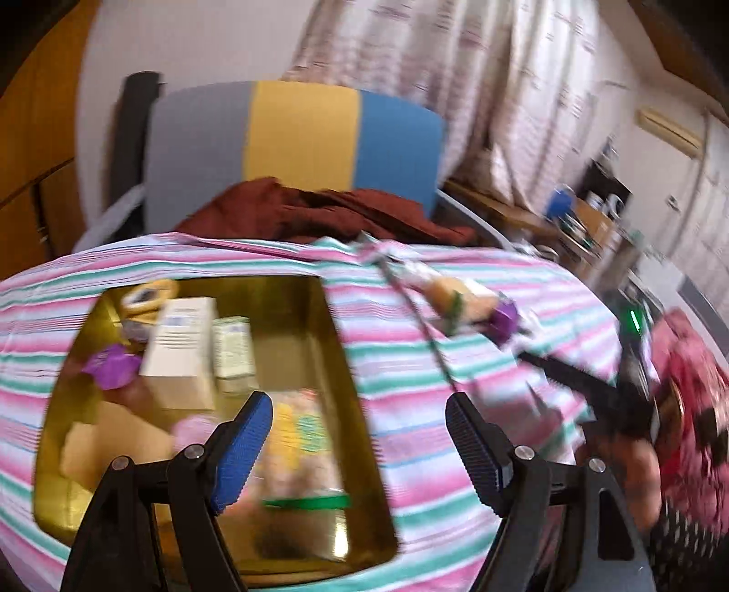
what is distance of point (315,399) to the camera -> Estimated at 223 millimeters.
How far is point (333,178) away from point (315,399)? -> They're about 872 millimeters apart.
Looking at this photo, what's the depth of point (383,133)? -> Close to 861 millimeters.
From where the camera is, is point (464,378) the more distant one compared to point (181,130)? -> No
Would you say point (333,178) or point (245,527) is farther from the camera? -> I'd go with point (333,178).
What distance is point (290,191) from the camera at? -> Around 599 millimeters.
